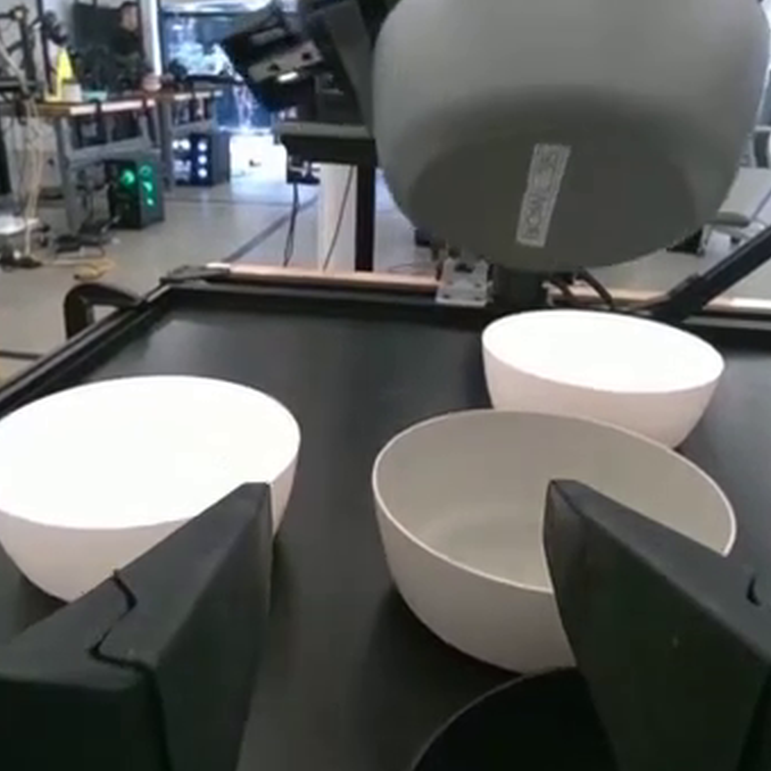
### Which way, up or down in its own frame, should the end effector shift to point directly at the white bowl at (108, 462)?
down

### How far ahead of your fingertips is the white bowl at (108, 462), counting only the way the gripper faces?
28.9 cm

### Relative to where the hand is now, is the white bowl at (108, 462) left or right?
left

